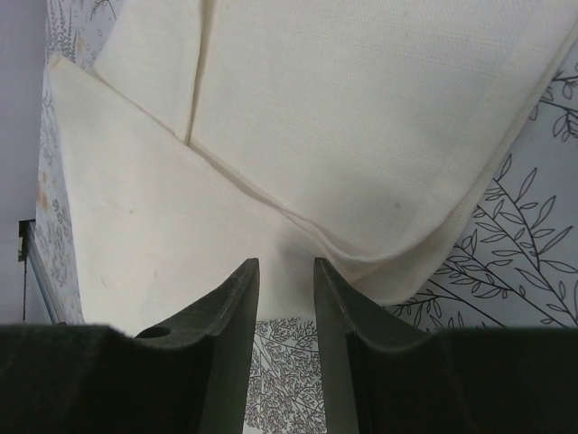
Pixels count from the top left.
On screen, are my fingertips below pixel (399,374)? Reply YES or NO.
NO
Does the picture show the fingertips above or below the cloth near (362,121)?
below
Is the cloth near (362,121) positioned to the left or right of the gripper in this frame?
right
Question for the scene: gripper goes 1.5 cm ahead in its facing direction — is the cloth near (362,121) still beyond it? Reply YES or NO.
YES
